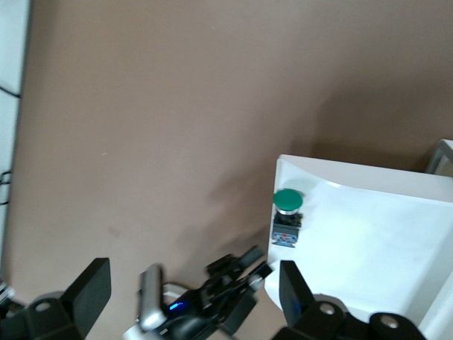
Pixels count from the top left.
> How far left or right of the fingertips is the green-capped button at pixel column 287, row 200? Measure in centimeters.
From here, 10.6 centimeters right.
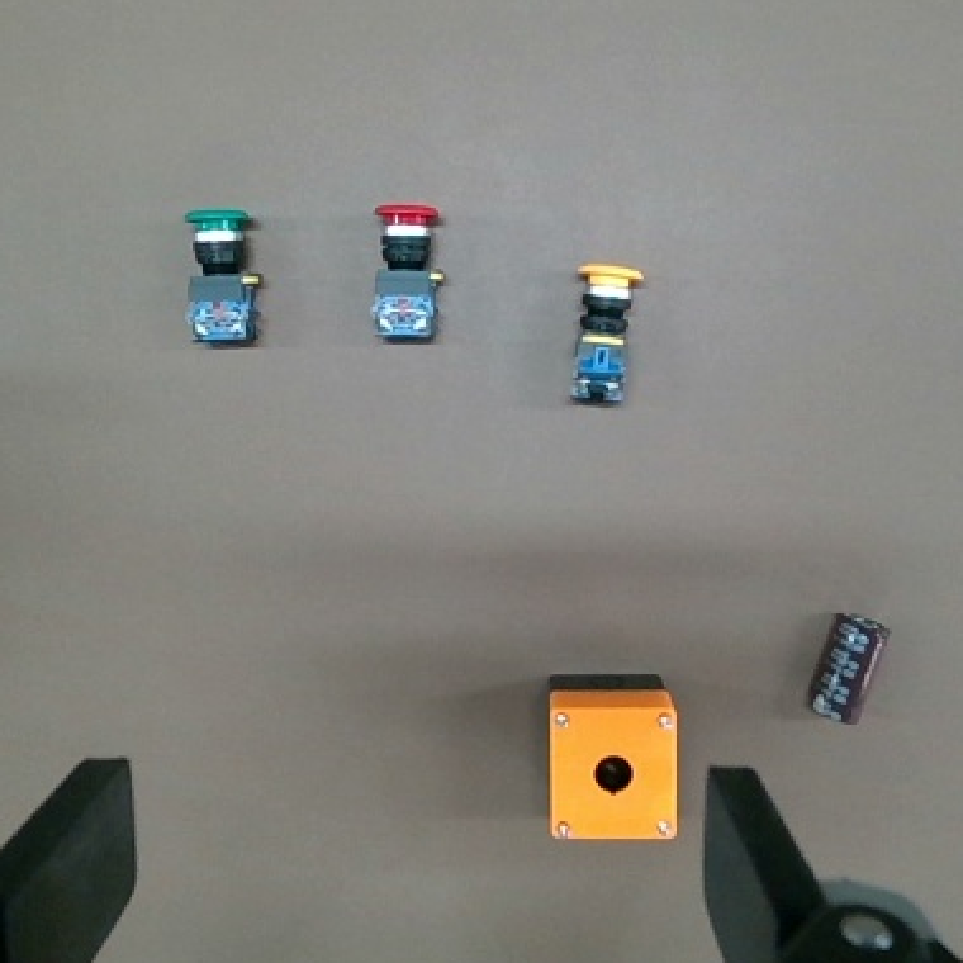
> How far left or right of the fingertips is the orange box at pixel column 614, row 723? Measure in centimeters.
From here, 8.4 centimeters right.
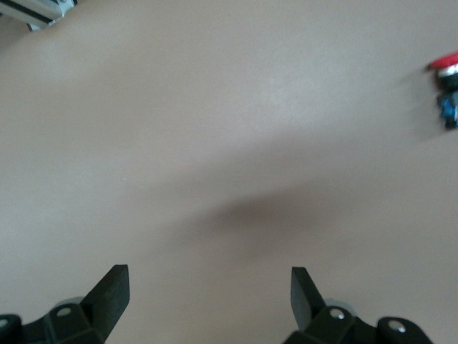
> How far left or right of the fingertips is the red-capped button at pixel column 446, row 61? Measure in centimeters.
From here, 23.5 centimeters right.
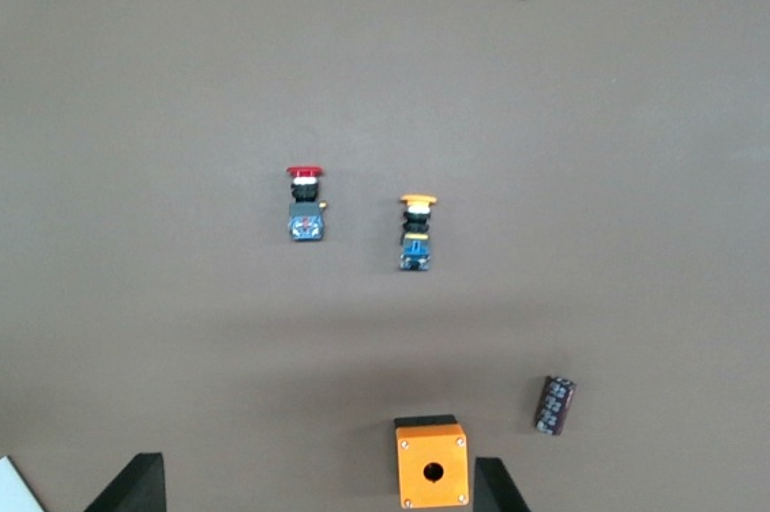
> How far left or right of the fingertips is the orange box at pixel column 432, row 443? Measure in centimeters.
From here, 9.2 centimeters right.
